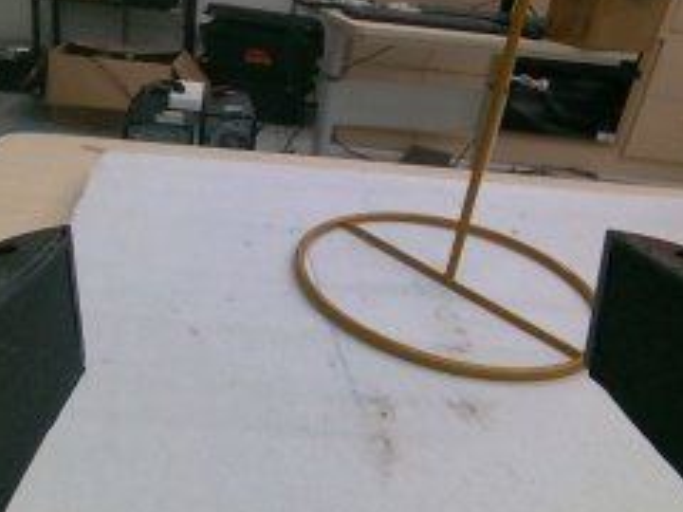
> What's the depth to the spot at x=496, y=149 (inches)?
117.1
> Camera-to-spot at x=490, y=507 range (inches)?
8.2
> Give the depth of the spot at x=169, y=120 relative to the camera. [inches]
59.6
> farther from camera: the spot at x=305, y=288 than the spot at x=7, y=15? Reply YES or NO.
NO
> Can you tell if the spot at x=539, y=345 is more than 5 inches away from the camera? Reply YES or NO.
YES
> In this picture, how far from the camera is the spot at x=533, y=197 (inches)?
19.3
